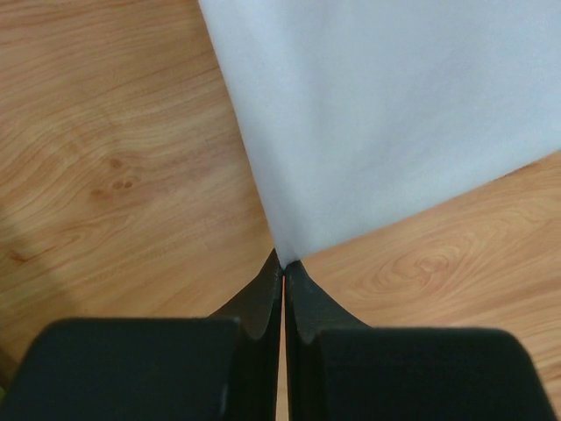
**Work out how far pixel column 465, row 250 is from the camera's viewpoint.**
18.1 cm

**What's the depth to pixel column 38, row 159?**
16.4 cm

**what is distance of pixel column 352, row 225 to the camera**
17.3 cm

